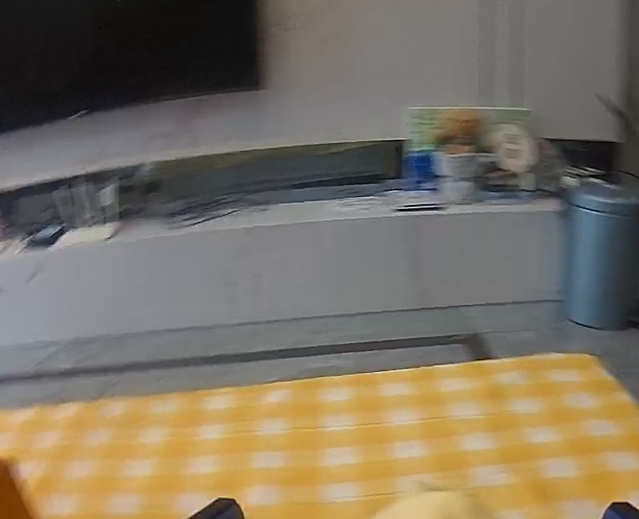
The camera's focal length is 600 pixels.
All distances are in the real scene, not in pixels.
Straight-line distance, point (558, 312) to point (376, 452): 141.7 centimetres.
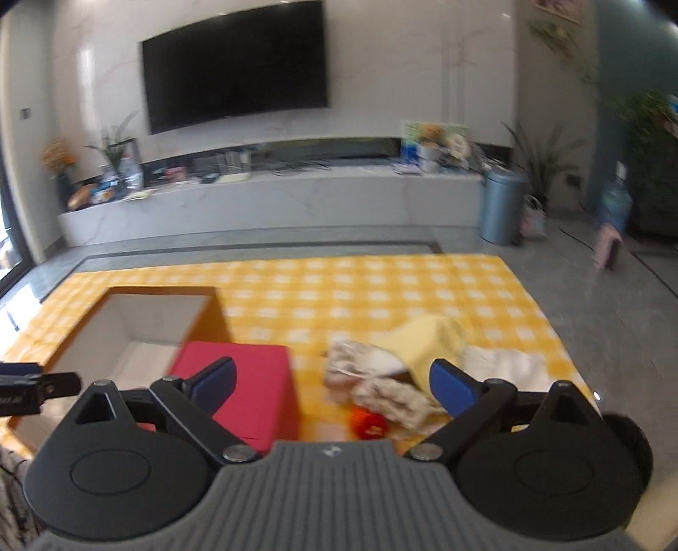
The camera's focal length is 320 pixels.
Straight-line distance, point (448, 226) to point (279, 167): 111.6 centimetres.
